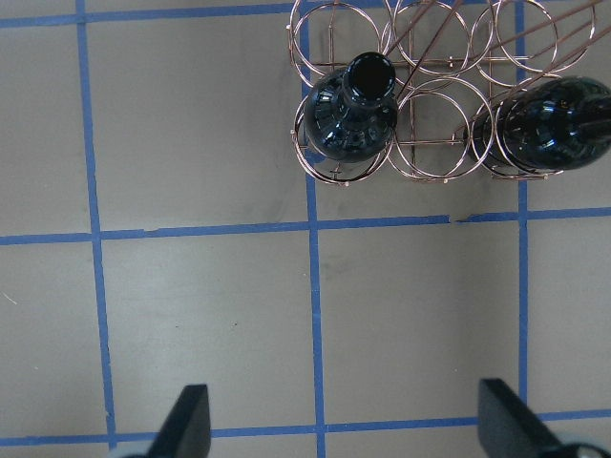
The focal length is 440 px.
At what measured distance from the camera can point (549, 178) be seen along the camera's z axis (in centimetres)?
49.6

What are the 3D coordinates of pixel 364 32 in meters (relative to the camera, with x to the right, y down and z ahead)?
(0.058, -0.211, 0.480)

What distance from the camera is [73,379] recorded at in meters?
0.510

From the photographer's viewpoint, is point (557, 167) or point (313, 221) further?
point (313, 221)

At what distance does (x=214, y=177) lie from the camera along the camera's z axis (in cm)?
49.2

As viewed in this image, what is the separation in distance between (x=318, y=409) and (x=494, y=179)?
33.3 centimetres

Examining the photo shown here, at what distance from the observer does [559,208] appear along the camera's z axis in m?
0.499

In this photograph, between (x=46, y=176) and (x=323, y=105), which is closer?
(x=323, y=105)

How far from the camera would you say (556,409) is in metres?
0.518

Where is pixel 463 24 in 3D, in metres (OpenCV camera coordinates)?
(0.165, -0.219, 0.477)

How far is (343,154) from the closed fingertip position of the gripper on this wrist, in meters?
0.209

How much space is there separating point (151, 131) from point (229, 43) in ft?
0.423

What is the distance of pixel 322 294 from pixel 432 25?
32.2cm

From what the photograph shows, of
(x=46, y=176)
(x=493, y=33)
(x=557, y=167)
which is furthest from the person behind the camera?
(x=46, y=176)

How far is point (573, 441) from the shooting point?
520 mm

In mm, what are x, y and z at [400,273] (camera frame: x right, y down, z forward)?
(102, 54, 503)

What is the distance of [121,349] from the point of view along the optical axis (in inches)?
19.98

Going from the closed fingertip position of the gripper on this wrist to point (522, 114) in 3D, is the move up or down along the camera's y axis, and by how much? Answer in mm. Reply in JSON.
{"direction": "up", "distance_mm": 150}

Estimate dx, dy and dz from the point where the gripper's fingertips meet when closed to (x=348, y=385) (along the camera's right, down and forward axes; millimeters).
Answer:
(33, 126, 354)

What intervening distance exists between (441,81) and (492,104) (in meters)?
0.062

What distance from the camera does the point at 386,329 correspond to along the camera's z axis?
50.8cm

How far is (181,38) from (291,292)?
1.000 feet

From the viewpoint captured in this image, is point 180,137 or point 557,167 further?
point 180,137

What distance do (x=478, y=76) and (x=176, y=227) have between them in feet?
1.233

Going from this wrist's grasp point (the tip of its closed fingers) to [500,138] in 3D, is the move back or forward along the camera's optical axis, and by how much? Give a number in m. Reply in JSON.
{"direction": "forward", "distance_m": 0.220}

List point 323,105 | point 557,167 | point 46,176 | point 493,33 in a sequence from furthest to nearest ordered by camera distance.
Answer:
point 46,176, point 493,33, point 557,167, point 323,105

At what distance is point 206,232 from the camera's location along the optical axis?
1.631ft
